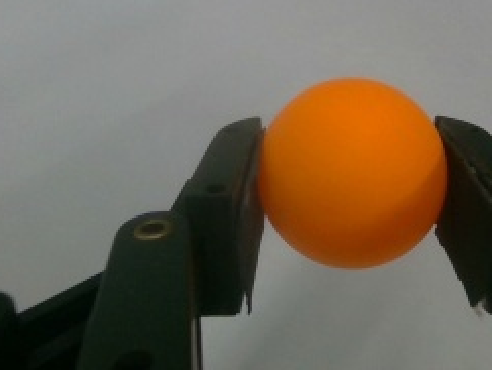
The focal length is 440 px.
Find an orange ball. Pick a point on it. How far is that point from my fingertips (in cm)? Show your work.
Where the fingertips would meet: at (345, 151), depth ~ 11.2 cm
Orange ball: at (354, 165), depth ~ 6.8 cm
Ahead = object depth - fingertip depth = 6.8 - 11.2 = -4.4 cm
Right of the fingertips ~ -0.3 cm
Down from the fingertips ~ 0.0 cm
Total distance = sqrt(ahead**2 + right**2 + down**2) = sqrt((-4.4)**2 + (-0.3)**2 + 0.0**2) = 4.4 cm
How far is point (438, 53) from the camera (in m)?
0.29
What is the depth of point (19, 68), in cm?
20.6
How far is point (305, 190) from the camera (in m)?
0.07
